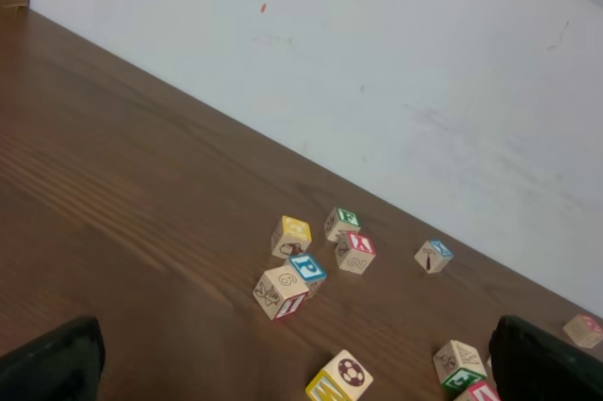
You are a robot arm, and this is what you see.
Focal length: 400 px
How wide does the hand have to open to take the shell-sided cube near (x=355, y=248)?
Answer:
42 mm
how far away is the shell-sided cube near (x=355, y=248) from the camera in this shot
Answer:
417 mm
